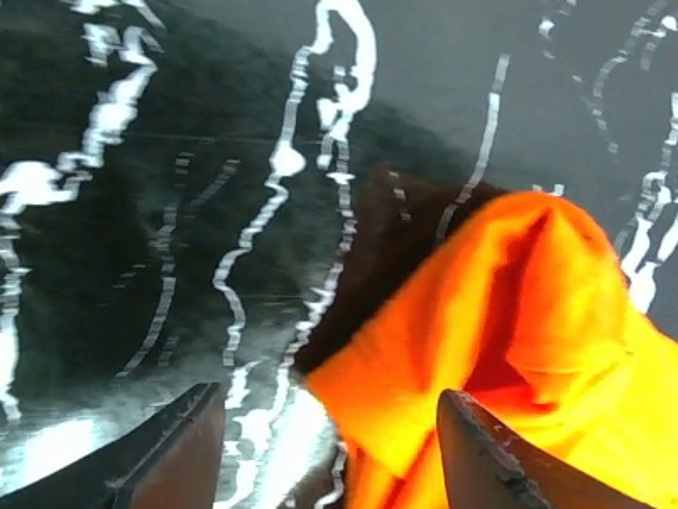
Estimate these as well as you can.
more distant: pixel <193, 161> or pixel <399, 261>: pixel <399, 261>
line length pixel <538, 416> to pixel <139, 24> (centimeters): 12
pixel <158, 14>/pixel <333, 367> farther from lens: pixel <333, 367>
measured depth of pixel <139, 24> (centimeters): 14
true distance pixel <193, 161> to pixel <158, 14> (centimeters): 3
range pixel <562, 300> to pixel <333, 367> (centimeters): 6
